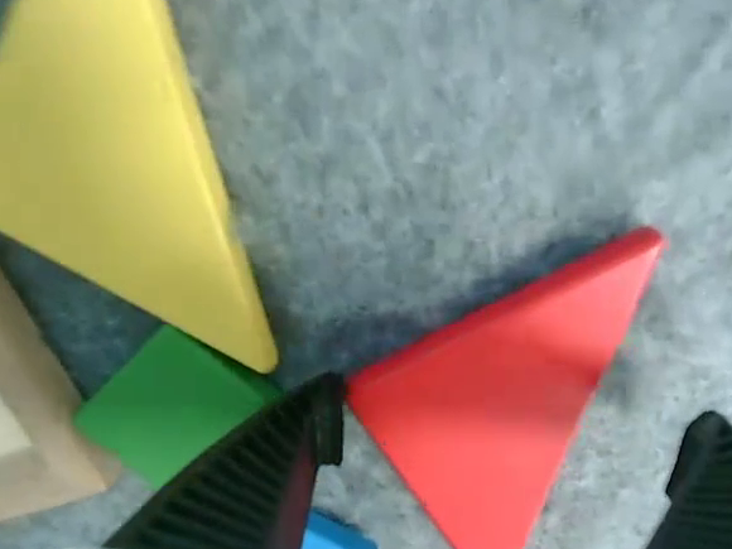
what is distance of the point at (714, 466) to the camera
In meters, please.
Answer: It's about 0.090 m away.
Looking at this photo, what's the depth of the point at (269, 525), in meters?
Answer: Estimated at 0.084 m.
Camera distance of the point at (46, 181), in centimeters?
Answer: 10.4 cm.
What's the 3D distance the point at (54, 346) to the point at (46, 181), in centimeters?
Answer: About 4.2 cm, straight-line.
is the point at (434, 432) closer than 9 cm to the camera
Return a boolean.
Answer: false
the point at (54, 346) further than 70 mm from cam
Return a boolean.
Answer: true
